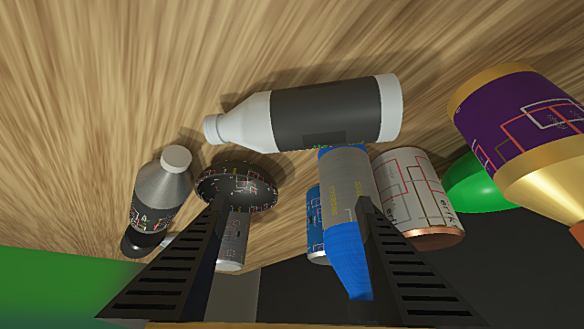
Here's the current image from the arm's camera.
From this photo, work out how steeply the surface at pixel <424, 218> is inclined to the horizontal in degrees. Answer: 90 degrees
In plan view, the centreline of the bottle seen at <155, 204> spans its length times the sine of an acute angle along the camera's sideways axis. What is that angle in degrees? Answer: 35 degrees
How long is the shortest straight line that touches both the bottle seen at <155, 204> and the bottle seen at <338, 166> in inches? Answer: 6.0 inches
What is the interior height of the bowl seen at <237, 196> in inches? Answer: 1.6 inches
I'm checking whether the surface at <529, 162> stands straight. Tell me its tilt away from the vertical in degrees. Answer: 0 degrees
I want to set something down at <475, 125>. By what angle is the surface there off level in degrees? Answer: 90 degrees
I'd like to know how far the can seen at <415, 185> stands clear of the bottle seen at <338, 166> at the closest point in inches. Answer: 0.4 inches
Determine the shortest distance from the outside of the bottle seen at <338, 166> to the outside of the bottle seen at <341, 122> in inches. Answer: 1.2 inches
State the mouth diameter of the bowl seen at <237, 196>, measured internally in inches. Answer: 4.2 inches
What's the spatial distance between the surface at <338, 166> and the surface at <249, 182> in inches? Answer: 6.3 inches
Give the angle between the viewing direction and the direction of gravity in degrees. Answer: 53 degrees
